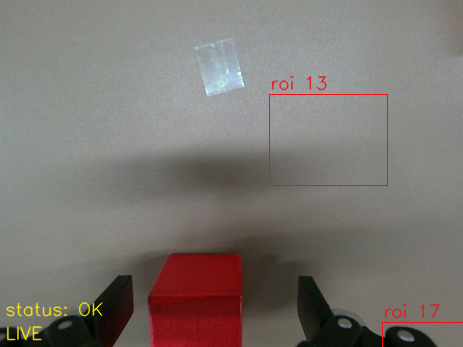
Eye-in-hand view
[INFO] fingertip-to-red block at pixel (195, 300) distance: 0.9 inches
